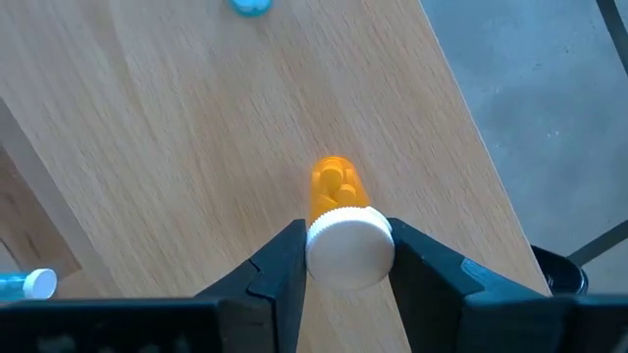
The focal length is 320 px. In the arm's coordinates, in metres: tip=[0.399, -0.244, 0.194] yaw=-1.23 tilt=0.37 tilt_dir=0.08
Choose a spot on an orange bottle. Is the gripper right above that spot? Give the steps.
Orange bottle: pixel (334, 186)
Spot straight below the gripper: (350, 231)
Error right in the image ≈ -0.002 m
Error up in the image ≈ 0.015 m
Image right, in the arm's axes = (cos(yaw), sin(yaw)) = (cos(-1.23), sin(-1.23)) = (0.334, -0.942)
Image up, in the arm's axes = (-sin(yaw), cos(yaw)) = (0.942, 0.334)
Move = error right × image right + error up × image up = -0.002 × (0.334, -0.942) + 0.015 × (0.942, 0.334) = (0.013, 0.007) m
New position = tip + move = (0.399, -0.244) + (0.013, 0.007) = (0.412, -0.237) m
Distance to move = √(0.013² + 0.007²) = 0.015 m
Lined up (within 0.02 m)? 0.015 < 0.02, so yes
